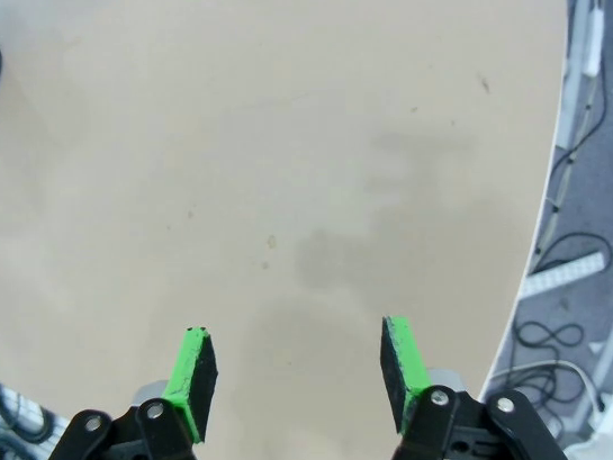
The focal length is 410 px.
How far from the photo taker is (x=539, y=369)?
1219 mm

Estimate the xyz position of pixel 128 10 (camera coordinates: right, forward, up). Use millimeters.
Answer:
(-174, 339, 221)

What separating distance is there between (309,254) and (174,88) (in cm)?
19.3

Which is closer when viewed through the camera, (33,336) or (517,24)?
(517,24)

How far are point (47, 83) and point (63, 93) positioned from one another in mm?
30

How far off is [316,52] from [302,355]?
0.875ft

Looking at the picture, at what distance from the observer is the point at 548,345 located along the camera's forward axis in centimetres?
121.0

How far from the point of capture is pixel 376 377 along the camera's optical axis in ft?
1.150

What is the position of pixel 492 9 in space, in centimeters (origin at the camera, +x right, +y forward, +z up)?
(16.4, 29.8, 19.5)

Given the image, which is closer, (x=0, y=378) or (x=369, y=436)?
(x=369, y=436)

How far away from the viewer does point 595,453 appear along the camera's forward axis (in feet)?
3.417

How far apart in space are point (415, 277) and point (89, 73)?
37.0 cm

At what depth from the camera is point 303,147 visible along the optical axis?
335 mm

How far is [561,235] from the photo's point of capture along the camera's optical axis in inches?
46.30

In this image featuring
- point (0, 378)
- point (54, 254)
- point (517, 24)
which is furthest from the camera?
point (0, 378)

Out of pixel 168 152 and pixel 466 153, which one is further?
pixel 168 152

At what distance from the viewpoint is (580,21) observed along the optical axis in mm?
1029

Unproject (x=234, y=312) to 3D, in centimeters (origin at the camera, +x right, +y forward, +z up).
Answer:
(-6.5, 36.1, -7.4)

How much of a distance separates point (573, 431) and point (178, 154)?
1.682m

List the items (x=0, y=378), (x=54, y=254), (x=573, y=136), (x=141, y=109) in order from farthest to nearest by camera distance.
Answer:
(x=573, y=136) → (x=0, y=378) → (x=54, y=254) → (x=141, y=109)

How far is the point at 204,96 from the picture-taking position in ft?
1.116

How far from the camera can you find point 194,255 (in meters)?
0.359

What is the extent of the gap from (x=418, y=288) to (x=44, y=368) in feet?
1.433
